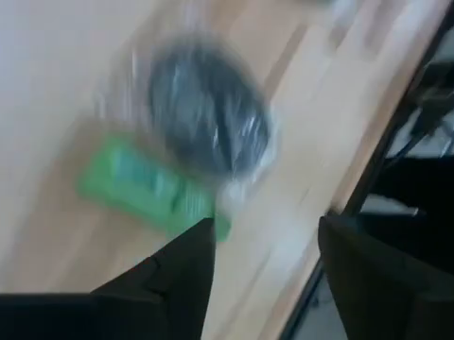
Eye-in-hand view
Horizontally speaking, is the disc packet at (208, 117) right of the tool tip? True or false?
false
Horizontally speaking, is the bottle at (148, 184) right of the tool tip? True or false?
false
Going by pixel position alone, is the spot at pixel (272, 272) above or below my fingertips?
The spot at pixel (272, 272) appears below the fingertips in the photo.
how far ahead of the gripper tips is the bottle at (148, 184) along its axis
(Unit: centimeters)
Roughly 6.9 centimeters ahead of the tips.
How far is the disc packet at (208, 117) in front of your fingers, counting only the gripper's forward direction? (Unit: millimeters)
Something like 100 millimeters.
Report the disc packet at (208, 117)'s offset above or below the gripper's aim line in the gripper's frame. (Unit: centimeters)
The gripper should go 2.2 centimeters up.
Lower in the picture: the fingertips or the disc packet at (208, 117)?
The fingertips are lower in the picture.
